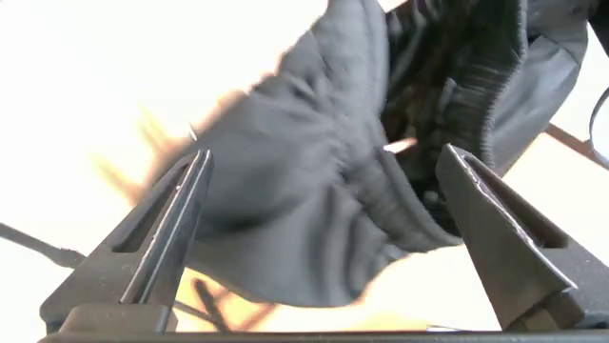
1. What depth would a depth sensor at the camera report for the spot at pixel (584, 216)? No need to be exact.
1.3 m.
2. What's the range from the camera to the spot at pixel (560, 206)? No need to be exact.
1.3 m.
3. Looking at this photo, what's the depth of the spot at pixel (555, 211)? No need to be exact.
1.3 m.
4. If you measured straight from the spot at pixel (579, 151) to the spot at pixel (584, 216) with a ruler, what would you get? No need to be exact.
0.4 m.
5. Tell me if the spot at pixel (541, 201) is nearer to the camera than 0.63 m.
No.
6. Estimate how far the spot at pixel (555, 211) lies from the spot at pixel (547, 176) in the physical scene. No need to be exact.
0.2 m.
